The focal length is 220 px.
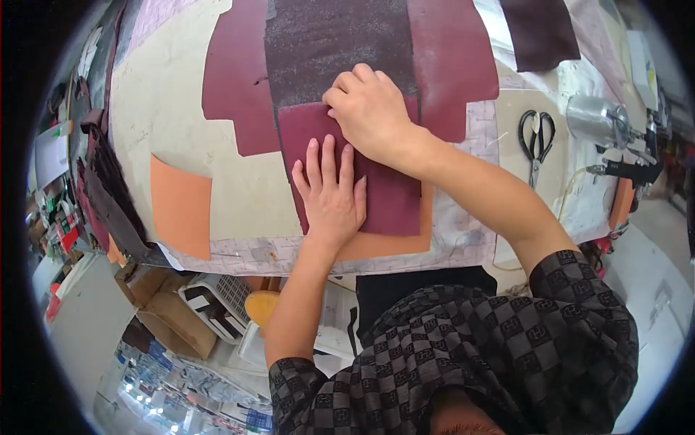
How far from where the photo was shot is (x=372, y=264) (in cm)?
45.4

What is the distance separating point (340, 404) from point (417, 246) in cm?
32.1

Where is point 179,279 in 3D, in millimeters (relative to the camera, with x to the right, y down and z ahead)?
(-1466, 496, 1219)

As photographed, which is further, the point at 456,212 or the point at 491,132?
the point at 456,212

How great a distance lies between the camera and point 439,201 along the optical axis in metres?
0.398

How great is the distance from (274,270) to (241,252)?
3.55 inches

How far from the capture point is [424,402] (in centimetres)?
16.1

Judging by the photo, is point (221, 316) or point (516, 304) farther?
point (221, 316)

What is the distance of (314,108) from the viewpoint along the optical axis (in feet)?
1.000

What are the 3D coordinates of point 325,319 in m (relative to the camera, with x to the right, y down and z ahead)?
(-0.238, 0.585, 1.153)

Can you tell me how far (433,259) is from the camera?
455 millimetres

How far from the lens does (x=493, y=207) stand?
0.791ft

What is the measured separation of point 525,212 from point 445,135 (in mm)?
182

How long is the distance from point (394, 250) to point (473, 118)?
0.291m

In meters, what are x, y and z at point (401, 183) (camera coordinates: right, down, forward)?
(0.056, -0.055, 0.365)

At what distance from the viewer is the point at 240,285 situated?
1372mm

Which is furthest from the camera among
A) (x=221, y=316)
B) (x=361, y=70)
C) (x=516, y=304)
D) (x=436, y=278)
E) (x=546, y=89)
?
(x=221, y=316)

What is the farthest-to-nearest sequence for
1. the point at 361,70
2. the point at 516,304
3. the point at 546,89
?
the point at 546,89 → the point at 361,70 → the point at 516,304

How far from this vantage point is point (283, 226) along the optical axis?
0.403m

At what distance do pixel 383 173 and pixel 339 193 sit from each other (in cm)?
8.2

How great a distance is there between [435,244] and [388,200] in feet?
0.479

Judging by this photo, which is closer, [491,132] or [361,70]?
[361,70]

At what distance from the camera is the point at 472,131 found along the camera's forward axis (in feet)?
1.091
